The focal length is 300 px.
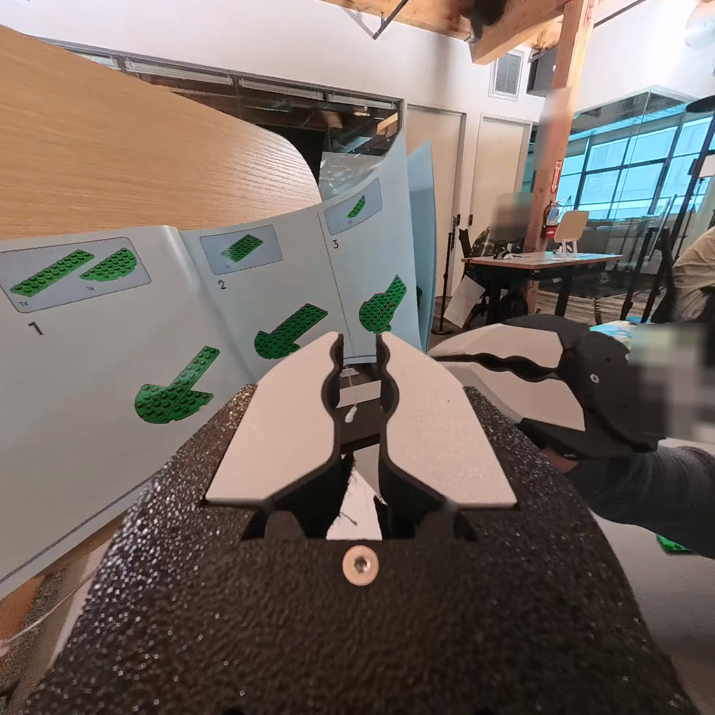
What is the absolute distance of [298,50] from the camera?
297.4 cm

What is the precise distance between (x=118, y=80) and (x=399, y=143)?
0.545ft

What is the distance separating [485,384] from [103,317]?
0.638 feet

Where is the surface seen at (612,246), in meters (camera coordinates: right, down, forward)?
(3.564, -1.552, 4.188)

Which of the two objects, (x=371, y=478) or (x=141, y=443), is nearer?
(x=141, y=443)

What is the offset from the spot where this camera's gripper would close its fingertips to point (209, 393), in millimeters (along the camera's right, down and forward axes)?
(-90, 31, 38)

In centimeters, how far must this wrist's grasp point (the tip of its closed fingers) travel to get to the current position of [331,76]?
423.8

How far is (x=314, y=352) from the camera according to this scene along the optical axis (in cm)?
11.1

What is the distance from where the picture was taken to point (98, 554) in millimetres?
291

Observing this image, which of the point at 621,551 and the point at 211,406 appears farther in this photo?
the point at 621,551

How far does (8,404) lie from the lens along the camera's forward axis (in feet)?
0.40

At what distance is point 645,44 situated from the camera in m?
3.24

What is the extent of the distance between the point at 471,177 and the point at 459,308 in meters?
2.56

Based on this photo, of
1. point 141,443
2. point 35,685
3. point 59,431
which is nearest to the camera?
point 59,431

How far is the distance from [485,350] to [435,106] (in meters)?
4.79

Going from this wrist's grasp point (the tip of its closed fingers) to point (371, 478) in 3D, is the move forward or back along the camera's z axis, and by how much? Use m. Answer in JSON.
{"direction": "forward", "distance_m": 0.233}

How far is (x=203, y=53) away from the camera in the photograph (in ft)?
8.88

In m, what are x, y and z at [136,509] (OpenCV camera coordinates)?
(-0.045, 0.031, 0.061)

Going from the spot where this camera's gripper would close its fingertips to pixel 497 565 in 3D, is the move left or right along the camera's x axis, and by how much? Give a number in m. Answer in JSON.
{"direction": "right", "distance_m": 0.023}

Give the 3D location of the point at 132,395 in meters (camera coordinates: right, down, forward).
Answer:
(-0.115, 0.019, 0.153)

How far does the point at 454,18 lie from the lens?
3376 mm

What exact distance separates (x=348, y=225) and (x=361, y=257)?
2.2 cm

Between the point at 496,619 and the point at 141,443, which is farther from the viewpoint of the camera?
the point at 141,443

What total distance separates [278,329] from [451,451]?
192 millimetres

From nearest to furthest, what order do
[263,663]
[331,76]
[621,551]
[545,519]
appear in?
[263,663] → [545,519] → [621,551] → [331,76]

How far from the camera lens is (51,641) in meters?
0.23

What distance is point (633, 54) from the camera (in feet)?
10.96
